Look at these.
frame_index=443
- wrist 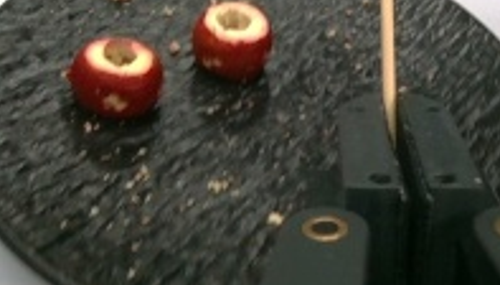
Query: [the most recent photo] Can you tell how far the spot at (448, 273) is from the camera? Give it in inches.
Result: 3.0 inches
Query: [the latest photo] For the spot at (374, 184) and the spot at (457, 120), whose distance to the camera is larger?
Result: the spot at (457, 120)
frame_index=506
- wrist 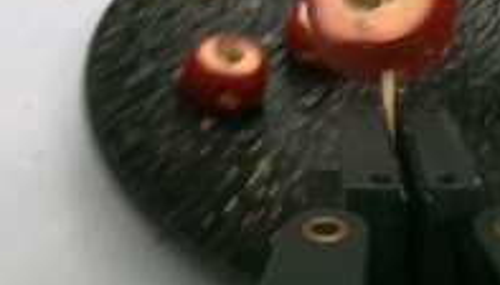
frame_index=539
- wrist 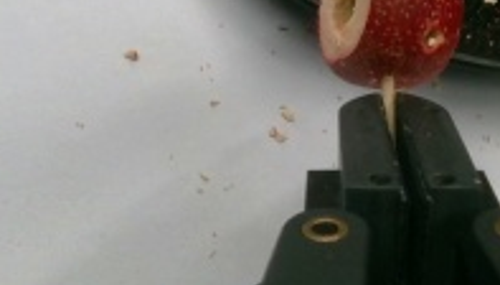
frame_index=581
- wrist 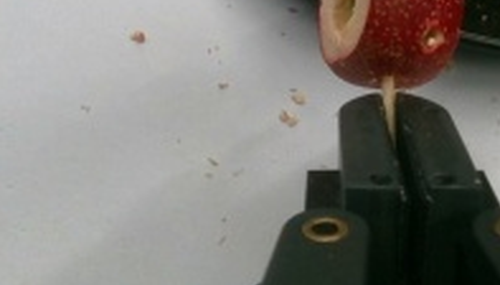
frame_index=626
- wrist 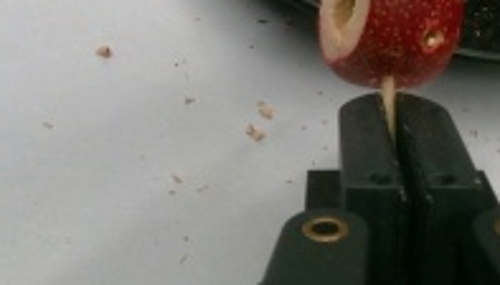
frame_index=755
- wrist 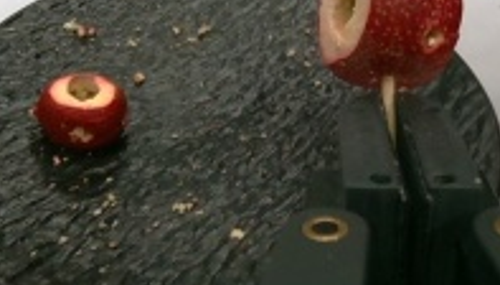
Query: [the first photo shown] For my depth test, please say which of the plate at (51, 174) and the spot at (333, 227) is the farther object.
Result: the plate at (51, 174)
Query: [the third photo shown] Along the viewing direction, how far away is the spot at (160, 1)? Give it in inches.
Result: 7.7 inches
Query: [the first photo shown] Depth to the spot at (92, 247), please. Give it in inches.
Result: 6.0 inches
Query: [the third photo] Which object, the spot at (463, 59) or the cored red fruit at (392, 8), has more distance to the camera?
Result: the spot at (463, 59)
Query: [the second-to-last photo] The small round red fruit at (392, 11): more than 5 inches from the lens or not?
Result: no
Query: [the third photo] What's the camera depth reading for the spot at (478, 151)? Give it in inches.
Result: 6.3 inches
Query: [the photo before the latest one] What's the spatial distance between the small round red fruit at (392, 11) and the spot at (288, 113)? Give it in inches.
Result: 3.2 inches
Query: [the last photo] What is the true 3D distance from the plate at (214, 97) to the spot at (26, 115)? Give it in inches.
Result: 2.8 inches
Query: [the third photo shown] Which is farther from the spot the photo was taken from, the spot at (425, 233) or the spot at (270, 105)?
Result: the spot at (270, 105)
